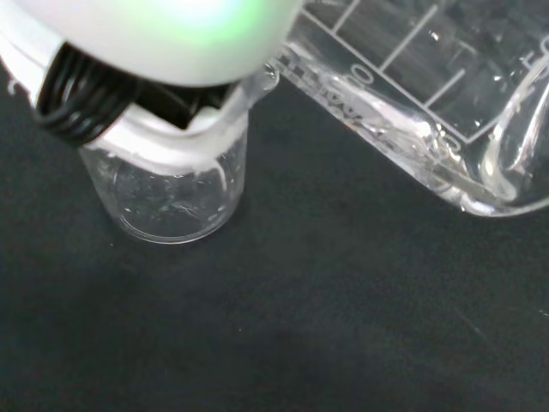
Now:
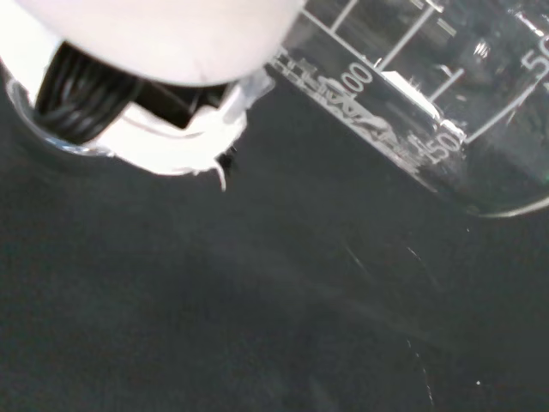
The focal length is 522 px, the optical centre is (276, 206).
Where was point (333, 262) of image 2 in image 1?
[446, 332]
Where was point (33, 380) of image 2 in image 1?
out of view
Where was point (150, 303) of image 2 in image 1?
[239, 390]
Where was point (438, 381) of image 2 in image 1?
out of view
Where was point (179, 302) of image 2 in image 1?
[271, 388]
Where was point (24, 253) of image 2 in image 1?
[112, 344]
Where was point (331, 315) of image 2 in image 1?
[454, 397]
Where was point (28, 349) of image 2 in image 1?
out of view
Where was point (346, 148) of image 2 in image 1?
[440, 206]
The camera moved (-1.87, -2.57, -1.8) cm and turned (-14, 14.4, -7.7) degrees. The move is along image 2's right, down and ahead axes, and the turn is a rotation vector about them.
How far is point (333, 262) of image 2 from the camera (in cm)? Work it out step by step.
Same point in image 1: (446, 332)
Lens distortion: small
Corrected for the turn = (446, 332) rotated by (14, -14.4, 7.7) degrees = (297, 211)
Parallax in y = 211 − 262 = -51 px
Pixels from centre = 211 − 206 = 5 px
Depth = (focal length × move down − pixels from centre × move ahead) / parallax = (522 × (-2.57) − 5 × (-1.8)) / (-51) = (-1341.54 − (-9)) / (-51) = -1332.54 / (-51) = 26.1 cm
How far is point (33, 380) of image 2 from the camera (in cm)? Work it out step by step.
Same point in image 1: out of view, so can't triangulate
Estimated depth ≈ 20.0 cm
